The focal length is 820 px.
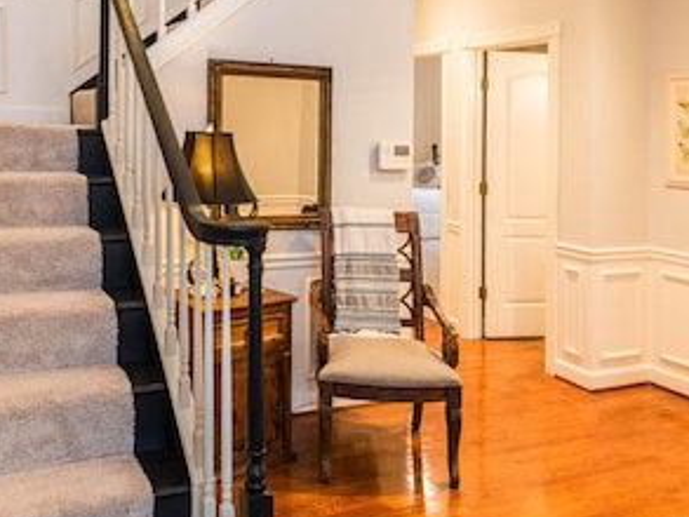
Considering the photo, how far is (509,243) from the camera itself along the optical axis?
21.4 feet

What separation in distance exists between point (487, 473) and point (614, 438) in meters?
0.91

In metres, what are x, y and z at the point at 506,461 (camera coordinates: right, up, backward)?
(0.73, -0.93, -3.85)

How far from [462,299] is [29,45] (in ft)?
12.2

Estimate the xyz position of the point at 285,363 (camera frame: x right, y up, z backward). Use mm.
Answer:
(-274, -478, -3743)

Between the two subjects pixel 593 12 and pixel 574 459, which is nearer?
pixel 574 459

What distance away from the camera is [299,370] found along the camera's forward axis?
4.39 meters

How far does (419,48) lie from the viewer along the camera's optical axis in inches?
252

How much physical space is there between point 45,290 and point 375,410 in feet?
7.23

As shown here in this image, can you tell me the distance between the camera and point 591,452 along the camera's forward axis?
4014 millimetres

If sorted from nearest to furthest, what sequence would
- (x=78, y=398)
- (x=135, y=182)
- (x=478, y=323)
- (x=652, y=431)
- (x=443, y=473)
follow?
(x=78, y=398) < (x=135, y=182) < (x=443, y=473) < (x=652, y=431) < (x=478, y=323)

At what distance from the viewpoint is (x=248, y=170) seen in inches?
164

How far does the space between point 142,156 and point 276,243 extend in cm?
142

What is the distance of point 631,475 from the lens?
3.72m

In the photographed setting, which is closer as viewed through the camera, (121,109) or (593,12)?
(121,109)

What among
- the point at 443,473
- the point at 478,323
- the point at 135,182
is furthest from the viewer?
the point at 478,323

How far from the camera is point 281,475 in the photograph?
141 inches

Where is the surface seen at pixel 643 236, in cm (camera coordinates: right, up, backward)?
(183, 14, -526)

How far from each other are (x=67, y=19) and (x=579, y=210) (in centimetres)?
320

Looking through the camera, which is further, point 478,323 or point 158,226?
point 478,323

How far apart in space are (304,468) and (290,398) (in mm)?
350

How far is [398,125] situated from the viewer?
14.9 ft

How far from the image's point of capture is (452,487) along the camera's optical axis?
348cm
